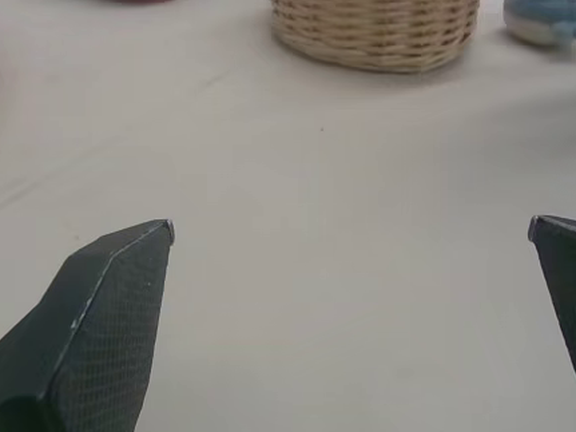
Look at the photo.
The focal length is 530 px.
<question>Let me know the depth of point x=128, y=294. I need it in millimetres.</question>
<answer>78 mm</answer>
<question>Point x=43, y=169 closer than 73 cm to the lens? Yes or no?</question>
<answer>yes</answer>
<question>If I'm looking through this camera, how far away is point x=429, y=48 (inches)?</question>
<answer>17.1 in</answer>
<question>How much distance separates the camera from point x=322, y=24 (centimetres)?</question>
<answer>44.6 cm</answer>
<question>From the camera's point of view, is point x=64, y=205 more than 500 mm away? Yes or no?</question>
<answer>no</answer>
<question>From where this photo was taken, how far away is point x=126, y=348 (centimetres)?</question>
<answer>7.6 cm</answer>
